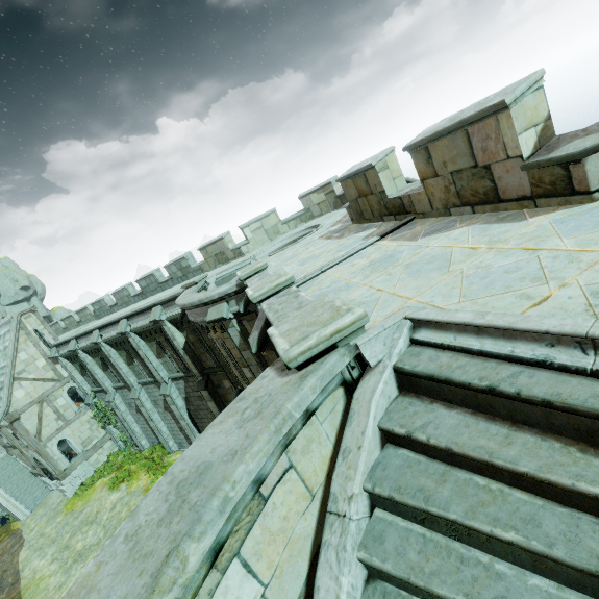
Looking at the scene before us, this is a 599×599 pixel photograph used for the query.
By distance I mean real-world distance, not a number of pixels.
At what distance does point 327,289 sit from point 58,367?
28.9m

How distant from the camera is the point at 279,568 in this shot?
2626 millimetres

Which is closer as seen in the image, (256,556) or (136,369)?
(256,556)

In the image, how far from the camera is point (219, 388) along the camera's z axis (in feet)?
61.3

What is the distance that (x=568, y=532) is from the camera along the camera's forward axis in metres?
1.87

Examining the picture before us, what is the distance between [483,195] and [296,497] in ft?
16.0

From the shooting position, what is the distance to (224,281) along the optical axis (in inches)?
614

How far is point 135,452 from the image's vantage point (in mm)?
25633

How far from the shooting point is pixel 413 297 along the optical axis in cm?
377

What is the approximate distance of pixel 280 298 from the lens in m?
5.87

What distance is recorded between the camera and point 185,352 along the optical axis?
17.9 metres

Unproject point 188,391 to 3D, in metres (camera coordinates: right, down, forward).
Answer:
(-6.66, 5.48, 20.33)

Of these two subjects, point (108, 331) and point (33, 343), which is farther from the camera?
point (33, 343)

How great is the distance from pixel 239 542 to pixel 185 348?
54.3ft

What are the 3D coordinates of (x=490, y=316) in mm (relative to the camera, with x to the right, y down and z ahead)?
(1498, 128, 2578)

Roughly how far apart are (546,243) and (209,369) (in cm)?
1701

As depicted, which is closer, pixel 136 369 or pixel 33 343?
pixel 136 369

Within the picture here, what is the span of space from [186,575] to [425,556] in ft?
5.29

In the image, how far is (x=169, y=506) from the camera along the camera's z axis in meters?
2.38

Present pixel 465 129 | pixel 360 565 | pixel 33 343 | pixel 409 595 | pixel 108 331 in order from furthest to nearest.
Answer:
pixel 33 343, pixel 108 331, pixel 465 129, pixel 360 565, pixel 409 595

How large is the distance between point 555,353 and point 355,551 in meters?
2.09

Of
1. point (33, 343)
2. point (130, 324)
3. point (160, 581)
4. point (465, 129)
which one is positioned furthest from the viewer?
point (33, 343)

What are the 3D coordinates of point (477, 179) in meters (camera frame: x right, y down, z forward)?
(2.74, -1.84, 5.00)
